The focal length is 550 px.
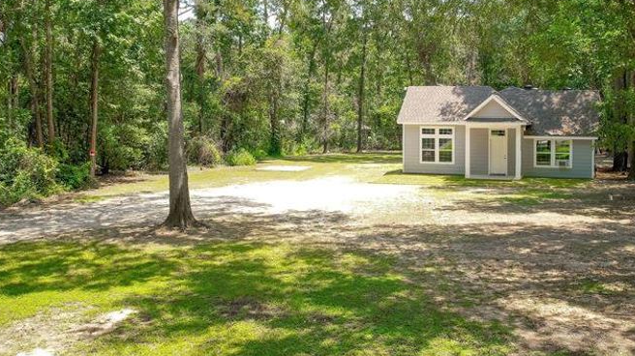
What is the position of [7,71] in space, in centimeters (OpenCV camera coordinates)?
(-588, -206, 1090)

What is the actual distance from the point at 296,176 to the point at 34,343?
672 inches

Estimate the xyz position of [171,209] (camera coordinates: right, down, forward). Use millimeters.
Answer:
(-2857, 599, 11276)

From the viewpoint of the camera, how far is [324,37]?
124 ft

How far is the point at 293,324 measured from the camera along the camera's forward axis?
576cm

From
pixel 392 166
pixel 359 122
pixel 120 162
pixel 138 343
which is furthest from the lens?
pixel 359 122

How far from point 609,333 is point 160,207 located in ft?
37.0

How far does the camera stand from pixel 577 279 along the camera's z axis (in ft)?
23.6

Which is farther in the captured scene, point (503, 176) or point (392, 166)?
point (392, 166)

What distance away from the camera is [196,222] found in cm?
1158

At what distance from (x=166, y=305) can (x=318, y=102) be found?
1379 inches

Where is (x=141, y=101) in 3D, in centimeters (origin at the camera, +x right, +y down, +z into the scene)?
(-662, -296, 2138)

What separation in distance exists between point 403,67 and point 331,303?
39650 millimetres

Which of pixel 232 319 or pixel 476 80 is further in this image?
pixel 476 80

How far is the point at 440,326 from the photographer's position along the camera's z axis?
557cm

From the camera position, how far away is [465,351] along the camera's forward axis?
4.93 m

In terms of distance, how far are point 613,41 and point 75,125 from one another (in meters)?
18.5

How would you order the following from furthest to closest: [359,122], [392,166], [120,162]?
[359,122] > [392,166] > [120,162]

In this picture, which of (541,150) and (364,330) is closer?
(364,330)

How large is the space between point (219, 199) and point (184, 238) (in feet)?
17.3

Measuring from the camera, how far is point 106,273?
8.10 metres

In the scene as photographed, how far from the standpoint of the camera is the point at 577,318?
5.71 metres

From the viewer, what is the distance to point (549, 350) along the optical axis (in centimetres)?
492
